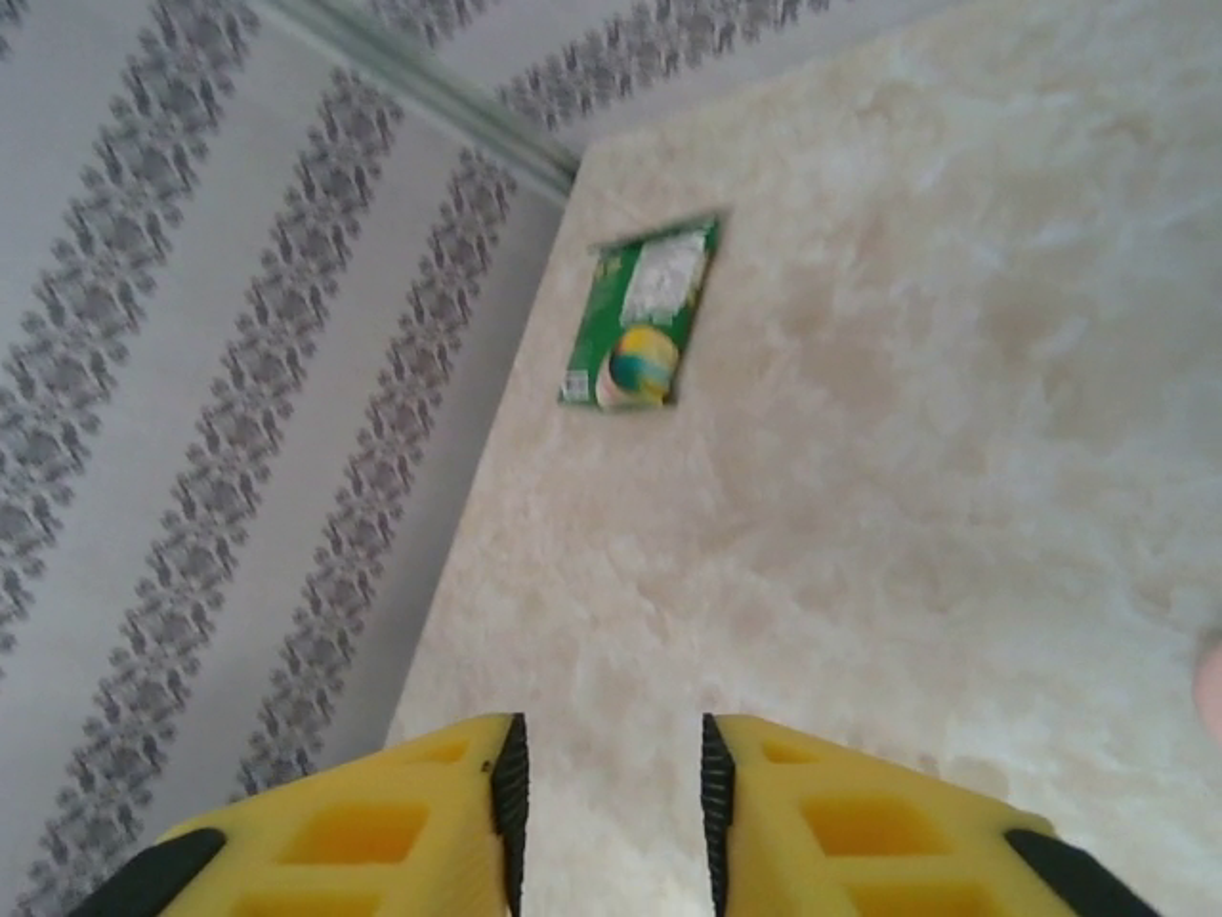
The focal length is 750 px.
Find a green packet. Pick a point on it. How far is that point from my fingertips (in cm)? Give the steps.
Where the fingertips would meet: at (616, 750), depth ≈ 9.3 cm
Green packet: at (634, 333), depth ≈ 55.5 cm
Ahead = object depth - fingertip depth = 55.5 - 9.3 = 46.2 cm
Right of the fingertips ≈ 1.7 cm
Down from the fingertips ≈ -13.3 cm
Distance = sqrt(ahead^2 + right^2 + down^2) = sqrt(46.2^2 + 1.7^2 + (-13.3)^2) = 48.1 cm
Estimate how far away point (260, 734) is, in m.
0.694
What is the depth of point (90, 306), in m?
0.583
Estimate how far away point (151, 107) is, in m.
0.591
